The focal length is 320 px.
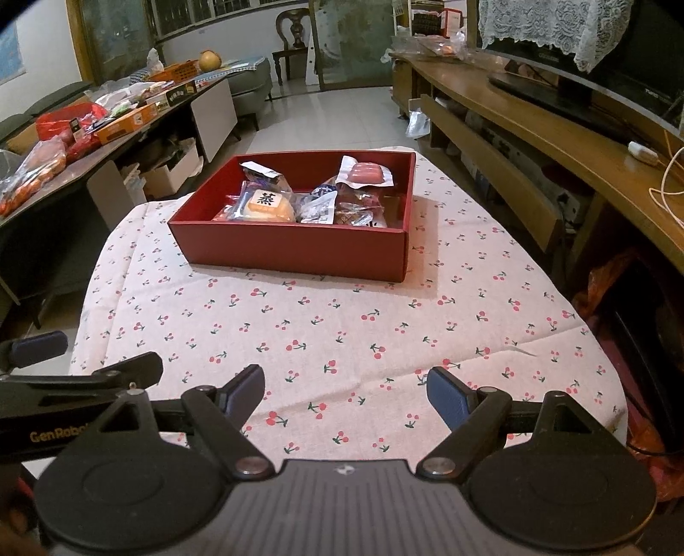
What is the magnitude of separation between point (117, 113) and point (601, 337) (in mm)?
1404

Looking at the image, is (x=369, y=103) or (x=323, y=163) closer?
(x=323, y=163)

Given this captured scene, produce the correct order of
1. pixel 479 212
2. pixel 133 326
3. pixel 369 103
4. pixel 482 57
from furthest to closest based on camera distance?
1. pixel 369 103
2. pixel 482 57
3. pixel 479 212
4. pixel 133 326

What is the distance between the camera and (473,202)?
433 mm

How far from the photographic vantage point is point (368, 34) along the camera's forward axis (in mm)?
1978

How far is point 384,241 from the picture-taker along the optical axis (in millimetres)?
296

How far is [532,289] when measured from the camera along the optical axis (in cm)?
31.4

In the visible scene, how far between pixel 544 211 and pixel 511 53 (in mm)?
603

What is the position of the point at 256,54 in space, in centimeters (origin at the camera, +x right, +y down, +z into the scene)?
(-101.1, -279.0, 277.9)

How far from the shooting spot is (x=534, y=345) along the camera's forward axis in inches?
10.56

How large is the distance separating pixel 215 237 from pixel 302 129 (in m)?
1.466

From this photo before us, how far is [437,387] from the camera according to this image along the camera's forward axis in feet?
0.386

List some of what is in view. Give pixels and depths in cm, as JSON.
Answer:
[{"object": "red box", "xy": [294, 252], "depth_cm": 33.4}, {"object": "cherry-print cloth", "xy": [363, 325], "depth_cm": 30.5}, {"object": "pink sausage pack", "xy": [366, 173], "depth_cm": 37.1}, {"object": "black character", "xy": [264, 198], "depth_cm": 35.1}]

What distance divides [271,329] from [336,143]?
126.7 centimetres

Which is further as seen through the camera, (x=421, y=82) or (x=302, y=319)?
(x=421, y=82)

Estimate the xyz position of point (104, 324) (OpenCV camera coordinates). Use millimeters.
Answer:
(-310, 35, 326)

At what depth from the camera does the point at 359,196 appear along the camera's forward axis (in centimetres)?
36.0

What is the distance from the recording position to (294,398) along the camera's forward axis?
10.24 inches
